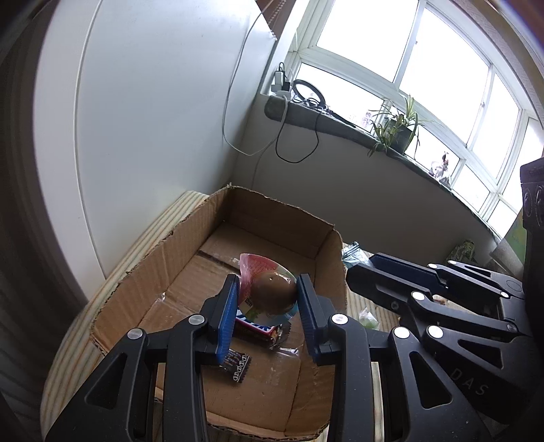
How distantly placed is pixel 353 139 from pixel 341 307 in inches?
24.00

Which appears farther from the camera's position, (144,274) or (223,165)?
(223,165)

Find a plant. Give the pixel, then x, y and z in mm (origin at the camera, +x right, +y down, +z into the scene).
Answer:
(394, 129), at (431, -328, 561)

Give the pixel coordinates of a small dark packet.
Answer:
[238, 366]

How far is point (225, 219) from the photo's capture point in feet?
1.015

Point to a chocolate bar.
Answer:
(258, 330)

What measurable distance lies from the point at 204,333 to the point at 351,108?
1.509 metres

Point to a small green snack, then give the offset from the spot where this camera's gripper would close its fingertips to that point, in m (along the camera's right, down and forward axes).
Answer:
(366, 318), offset (0.134, 0.091, 0.113)

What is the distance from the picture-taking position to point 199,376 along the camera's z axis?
0.054 metres

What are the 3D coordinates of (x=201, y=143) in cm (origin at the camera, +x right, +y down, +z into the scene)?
(-12.5, -15.5, 35.8)

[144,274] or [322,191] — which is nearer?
[144,274]

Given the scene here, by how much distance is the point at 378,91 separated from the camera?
1.055m

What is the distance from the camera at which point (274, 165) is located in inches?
27.46

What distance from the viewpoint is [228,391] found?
0.130 metres

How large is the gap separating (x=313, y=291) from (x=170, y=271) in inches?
6.06

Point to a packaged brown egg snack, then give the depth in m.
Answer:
[274, 289], 0.107 m

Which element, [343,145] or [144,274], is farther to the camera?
[343,145]

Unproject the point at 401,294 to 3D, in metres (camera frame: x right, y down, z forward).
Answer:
(0.069, 0.036, 0.089)

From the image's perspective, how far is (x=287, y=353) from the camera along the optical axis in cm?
17.5

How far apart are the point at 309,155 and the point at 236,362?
2.126ft

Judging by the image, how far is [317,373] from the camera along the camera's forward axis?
0.462 ft

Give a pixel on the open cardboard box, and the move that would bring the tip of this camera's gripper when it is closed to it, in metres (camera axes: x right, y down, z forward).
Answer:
(190,238), offset (-0.085, -0.021, 0.091)

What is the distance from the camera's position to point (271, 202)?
28.9cm
